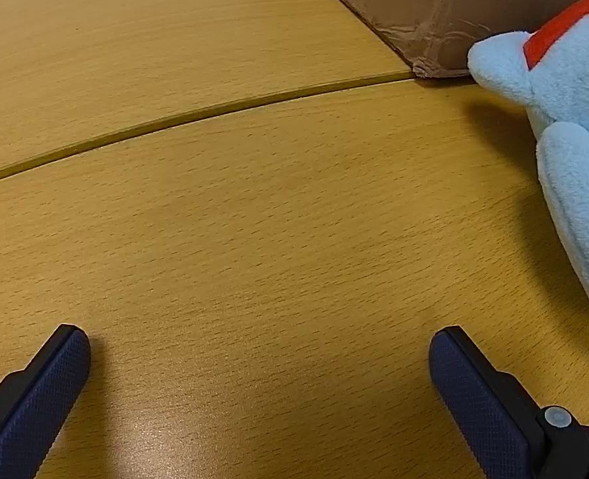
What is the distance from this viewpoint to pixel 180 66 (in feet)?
0.616

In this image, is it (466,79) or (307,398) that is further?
(466,79)

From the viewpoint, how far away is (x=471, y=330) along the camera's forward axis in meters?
0.125

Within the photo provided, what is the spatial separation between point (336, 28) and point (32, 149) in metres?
0.182

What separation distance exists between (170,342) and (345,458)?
62mm

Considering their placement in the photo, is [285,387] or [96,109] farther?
[96,109]

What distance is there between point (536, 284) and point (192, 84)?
17.5 cm

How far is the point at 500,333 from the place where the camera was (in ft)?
0.408

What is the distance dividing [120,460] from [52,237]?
0.276ft

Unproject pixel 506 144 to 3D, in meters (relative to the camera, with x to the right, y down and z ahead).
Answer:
(0.105, -0.044, 0.175)

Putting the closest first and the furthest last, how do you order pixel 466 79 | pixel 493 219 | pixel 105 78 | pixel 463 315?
pixel 463 315, pixel 493 219, pixel 105 78, pixel 466 79

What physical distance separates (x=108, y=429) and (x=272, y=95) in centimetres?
15.2

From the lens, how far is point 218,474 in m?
0.097

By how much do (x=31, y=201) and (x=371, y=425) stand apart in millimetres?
150

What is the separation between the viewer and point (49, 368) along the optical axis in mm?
82

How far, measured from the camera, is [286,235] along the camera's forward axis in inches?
5.51

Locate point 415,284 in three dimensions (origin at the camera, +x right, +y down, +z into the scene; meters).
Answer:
(0.041, 0.015, 0.133)

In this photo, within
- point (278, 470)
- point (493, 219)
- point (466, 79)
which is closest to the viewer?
point (278, 470)

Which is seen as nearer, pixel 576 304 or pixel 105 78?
pixel 576 304

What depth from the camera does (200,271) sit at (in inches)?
5.12

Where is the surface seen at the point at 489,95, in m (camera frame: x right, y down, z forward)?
(0.110, -0.077, 0.196)

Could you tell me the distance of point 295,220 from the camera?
14.4 centimetres

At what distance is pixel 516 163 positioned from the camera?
0.169 meters
